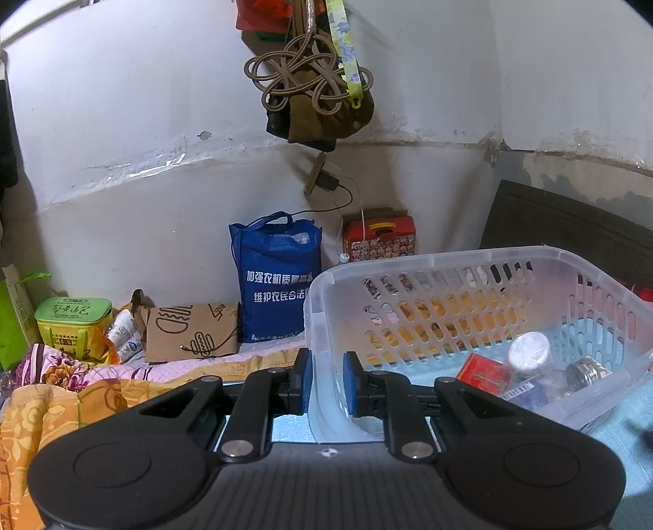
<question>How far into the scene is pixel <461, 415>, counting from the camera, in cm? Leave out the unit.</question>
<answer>6.9</answer>
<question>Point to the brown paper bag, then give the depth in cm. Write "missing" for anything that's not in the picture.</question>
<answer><191, 332>, 90.3 centimetres</answer>
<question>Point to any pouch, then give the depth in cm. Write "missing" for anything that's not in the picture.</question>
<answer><309, 82>, 59.9 centimetres</answer>
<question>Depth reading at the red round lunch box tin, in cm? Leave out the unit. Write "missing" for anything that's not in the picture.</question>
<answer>missing</answer>
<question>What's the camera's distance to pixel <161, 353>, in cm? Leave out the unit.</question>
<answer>84.6</answer>
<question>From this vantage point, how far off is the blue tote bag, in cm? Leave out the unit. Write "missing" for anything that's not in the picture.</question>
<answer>87.5</answer>
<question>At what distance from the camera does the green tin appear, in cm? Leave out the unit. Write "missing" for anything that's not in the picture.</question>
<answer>68.7</answer>
